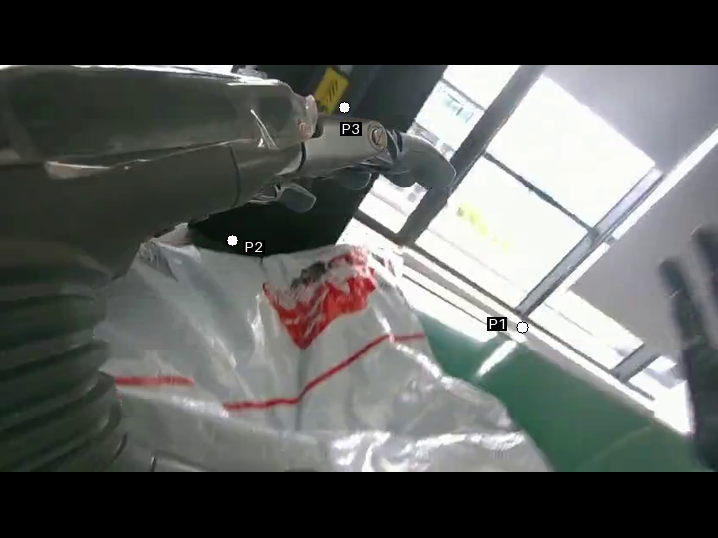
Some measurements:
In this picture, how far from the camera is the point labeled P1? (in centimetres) 333.8 cm
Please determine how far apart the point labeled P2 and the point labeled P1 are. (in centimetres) 340.0 cm
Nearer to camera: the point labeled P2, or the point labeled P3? The point labeled P3
